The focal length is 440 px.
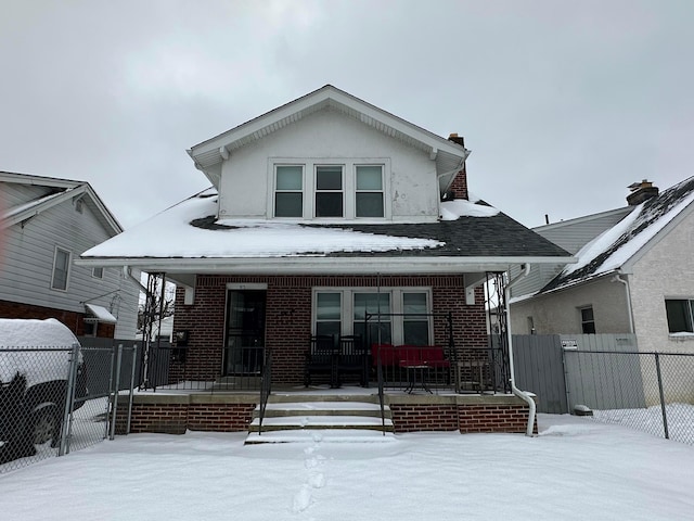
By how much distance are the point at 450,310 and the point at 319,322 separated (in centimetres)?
308

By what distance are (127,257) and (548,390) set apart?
32.3 feet

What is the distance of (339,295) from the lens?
34.2 feet

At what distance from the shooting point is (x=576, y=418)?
969 centimetres

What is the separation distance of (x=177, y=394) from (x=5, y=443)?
8.06ft

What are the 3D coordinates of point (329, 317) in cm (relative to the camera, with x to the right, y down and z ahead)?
(-42, 135, 1034)

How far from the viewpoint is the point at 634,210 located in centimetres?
1567

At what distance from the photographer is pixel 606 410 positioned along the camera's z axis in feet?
34.8

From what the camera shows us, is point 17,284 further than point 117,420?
Yes

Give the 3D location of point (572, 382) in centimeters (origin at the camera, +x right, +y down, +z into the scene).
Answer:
(553, 300, 1071)

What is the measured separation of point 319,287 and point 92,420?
533 cm

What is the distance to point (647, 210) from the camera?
47.5 feet

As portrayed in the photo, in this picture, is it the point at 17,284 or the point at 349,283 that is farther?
the point at 17,284

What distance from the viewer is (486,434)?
7.18m

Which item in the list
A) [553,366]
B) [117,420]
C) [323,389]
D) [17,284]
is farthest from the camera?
[17,284]

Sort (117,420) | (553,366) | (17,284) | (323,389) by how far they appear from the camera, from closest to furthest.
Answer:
(117,420) → (323,389) → (553,366) → (17,284)

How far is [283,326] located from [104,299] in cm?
1175

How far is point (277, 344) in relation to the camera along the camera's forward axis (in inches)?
397

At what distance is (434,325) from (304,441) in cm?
484

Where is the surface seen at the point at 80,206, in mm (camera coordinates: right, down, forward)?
(-10199, -2056, 16703)

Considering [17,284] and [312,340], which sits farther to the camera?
[17,284]

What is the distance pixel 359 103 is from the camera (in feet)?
32.2

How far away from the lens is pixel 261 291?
10547 mm
